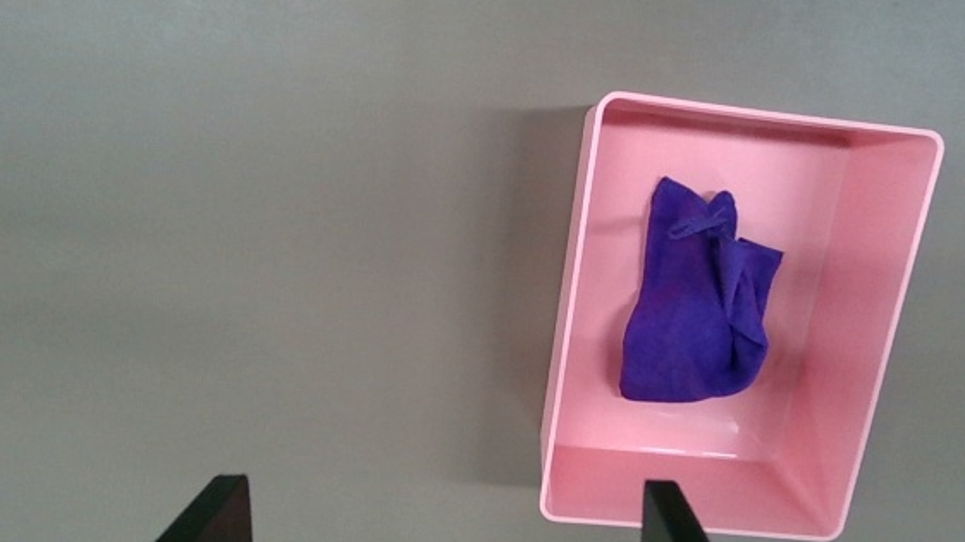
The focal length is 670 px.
How wide does the hand have to open to take the cloth?
A. 103 mm
B. 53 mm
A. 103 mm
What size is the cloth along its longest edge?
A. 179 mm
B. 295 mm
A. 179 mm
Quick one: depth of the cloth?
A. 1066 mm
B. 537 mm
C. 2115 mm
B. 537 mm
